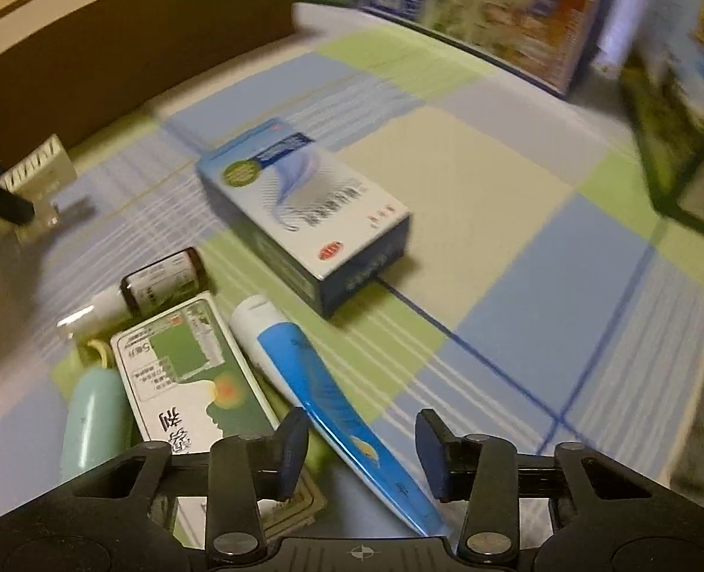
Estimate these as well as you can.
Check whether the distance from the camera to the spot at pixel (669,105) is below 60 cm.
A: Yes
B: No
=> A
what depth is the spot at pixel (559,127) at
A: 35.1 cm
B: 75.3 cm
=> A
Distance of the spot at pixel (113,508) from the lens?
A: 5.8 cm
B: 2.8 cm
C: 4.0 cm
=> A
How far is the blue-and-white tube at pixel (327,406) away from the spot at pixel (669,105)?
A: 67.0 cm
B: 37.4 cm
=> B
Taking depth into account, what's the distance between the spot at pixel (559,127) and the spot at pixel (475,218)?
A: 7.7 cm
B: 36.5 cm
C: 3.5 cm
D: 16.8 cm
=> D
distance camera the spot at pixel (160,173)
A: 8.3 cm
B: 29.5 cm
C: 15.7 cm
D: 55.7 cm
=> B
